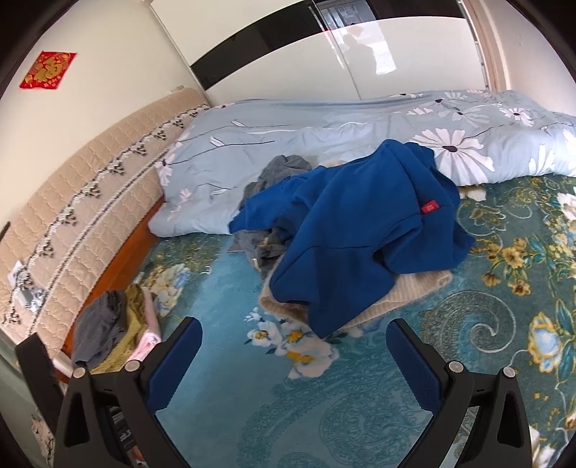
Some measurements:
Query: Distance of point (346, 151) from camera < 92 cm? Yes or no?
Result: Yes
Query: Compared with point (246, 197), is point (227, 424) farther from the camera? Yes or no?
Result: No
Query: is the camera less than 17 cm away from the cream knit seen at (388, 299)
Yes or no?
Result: No
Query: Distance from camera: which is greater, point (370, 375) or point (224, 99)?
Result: Point (224, 99)
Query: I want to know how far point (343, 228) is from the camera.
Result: 29.2 cm
